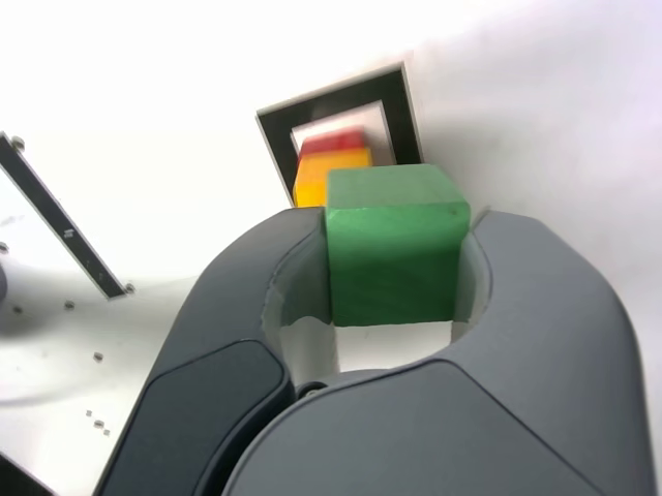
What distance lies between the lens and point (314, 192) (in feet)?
0.659

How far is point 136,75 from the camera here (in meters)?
0.253

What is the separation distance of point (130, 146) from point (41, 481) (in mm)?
521

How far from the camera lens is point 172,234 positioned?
0.316 m

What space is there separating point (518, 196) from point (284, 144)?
6.70 inches

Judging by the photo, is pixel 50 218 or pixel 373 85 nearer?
pixel 373 85

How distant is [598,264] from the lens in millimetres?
318

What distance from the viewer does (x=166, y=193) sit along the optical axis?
0.297 meters

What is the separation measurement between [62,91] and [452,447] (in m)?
0.308

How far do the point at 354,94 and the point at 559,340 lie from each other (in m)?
0.222

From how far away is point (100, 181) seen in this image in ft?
0.962

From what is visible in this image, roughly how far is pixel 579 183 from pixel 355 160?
0.173 m

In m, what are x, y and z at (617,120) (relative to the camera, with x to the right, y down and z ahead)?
(0.186, -0.083, 0.257)

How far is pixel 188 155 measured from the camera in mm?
280

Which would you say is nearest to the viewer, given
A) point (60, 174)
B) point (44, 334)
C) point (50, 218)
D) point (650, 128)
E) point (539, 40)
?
point (539, 40)

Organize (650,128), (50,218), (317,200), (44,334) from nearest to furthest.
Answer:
(317,200)
(650,128)
(50,218)
(44,334)

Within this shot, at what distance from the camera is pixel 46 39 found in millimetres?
243

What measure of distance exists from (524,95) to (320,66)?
0.129m

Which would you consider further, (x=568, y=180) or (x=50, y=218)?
(x=50, y=218)

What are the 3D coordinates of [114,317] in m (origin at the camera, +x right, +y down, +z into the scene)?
(-0.195, 0.063, 0.367)

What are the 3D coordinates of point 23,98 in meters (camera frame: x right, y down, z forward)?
(-0.200, -0.099, 0.263)

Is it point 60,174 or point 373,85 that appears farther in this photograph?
point 60,174

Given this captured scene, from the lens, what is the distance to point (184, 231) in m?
0.315
